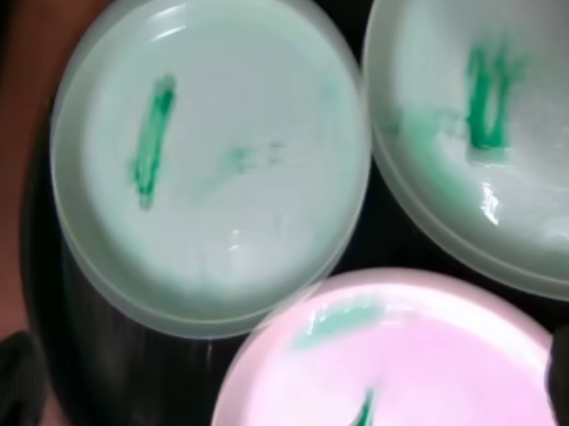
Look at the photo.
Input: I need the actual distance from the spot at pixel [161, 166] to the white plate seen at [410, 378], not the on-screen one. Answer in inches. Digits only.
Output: 6.8
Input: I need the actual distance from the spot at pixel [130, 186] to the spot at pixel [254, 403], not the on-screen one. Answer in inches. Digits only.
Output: 5.5
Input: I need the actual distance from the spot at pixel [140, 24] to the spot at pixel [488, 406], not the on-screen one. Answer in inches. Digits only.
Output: 10.3
